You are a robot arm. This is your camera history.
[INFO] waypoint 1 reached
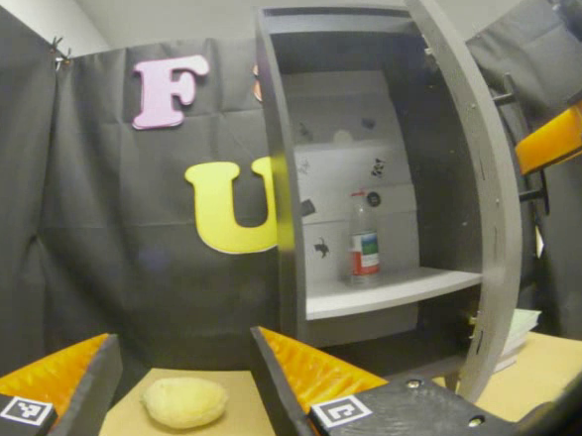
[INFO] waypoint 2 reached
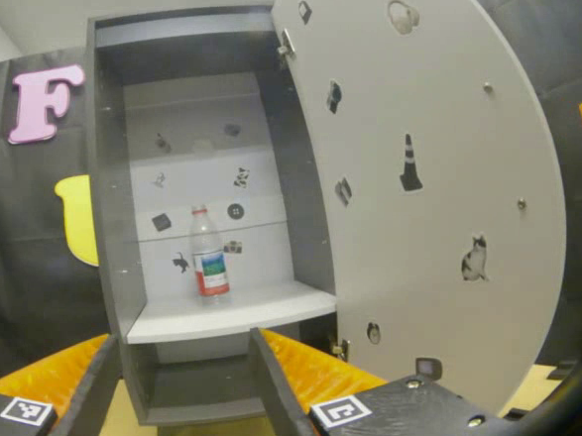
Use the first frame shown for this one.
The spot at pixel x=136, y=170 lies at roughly 0.93m from the camera.
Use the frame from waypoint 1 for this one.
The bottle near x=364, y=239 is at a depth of 0.67m.
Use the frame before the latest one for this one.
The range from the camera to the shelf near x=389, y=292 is 0.63m.
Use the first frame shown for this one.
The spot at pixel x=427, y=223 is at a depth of 0.79m.
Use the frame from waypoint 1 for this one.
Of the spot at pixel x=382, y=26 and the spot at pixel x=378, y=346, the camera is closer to the spot at pixel x=382, y=26.
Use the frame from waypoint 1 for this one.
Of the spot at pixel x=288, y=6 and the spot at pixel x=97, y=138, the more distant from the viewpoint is the spot at pixel x=97, y=138.
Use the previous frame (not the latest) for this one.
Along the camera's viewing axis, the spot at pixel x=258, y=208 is 0.96m out.
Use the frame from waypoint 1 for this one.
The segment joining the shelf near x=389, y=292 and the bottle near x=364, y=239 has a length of 0.14m.
